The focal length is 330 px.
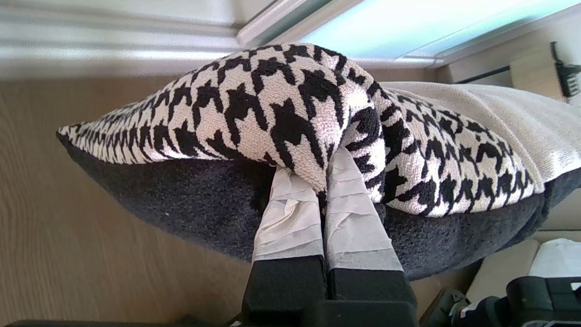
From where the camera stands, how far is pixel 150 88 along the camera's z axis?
0.742 m

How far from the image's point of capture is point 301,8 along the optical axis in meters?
0.709

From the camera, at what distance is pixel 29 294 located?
1.773 feet

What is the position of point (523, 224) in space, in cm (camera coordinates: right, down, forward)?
(15.6, 4.1, 21.9)

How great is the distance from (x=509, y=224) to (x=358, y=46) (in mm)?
921

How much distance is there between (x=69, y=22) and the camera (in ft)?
1.972

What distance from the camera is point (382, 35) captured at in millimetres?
1008

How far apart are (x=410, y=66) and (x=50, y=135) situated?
1493 mm

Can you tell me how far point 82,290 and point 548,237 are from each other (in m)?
1.916

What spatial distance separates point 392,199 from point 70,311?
26.11 inches

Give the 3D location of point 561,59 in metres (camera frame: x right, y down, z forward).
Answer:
(1.253, -0.483, 1.514)

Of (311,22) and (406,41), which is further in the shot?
(406,41)

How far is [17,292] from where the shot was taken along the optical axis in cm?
53.0

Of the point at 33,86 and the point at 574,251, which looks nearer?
the point at 33,86

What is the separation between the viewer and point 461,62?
5.850 ft

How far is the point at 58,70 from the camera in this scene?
0.606 m

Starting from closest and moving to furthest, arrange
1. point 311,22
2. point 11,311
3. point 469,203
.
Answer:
point 469,203, point 11,311, point 311,22

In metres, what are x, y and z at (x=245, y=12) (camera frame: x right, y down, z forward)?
(-0.117, -0.394, 0.841)

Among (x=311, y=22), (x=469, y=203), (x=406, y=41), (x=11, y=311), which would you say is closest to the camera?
(x=469, y=203)

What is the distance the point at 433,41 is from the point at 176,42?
109.9cm

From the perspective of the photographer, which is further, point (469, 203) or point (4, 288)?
point (4, 288)

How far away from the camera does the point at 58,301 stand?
56.6 cm

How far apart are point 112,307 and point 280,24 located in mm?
706
